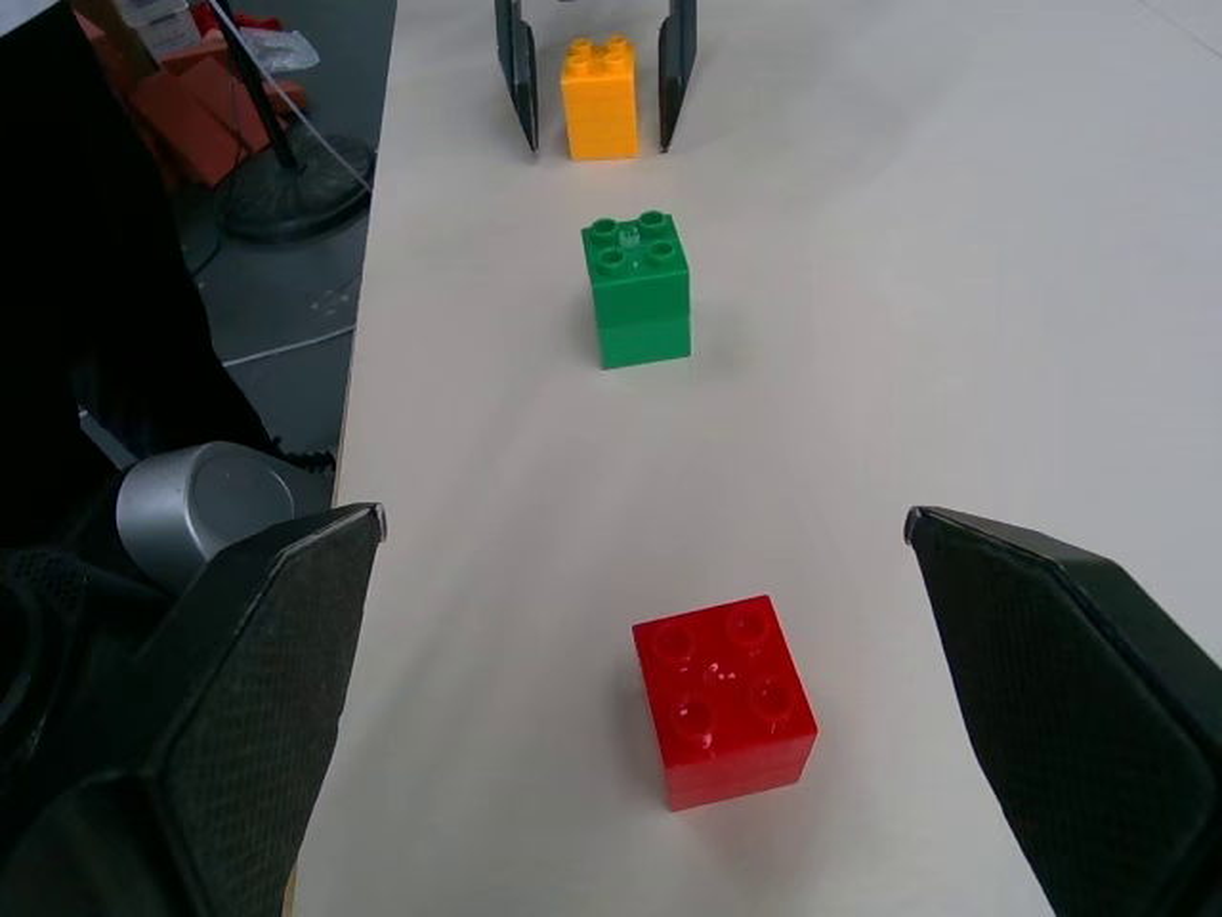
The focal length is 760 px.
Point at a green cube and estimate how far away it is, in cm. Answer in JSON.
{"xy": [634, 258], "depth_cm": 23.1}
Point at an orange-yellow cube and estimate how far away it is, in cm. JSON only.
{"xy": [600, 71], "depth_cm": 30.9}
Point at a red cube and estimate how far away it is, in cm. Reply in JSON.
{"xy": [736, 726], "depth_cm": 14.3}
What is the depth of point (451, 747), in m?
0.179
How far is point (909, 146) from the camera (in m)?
0.317
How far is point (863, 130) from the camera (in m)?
0.329
